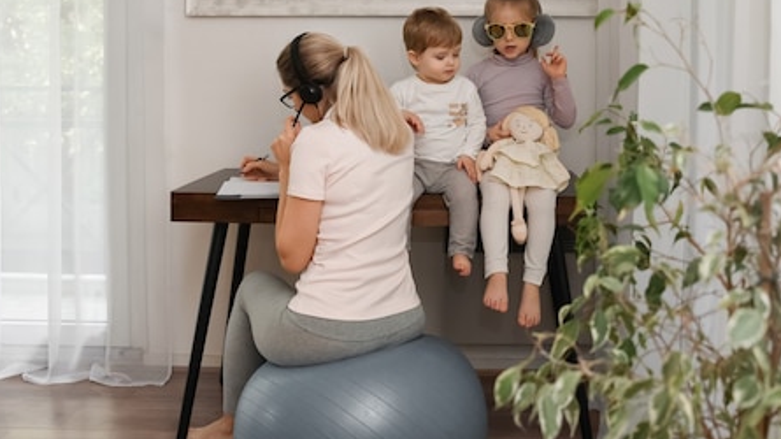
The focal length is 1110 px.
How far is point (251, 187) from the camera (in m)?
2.793
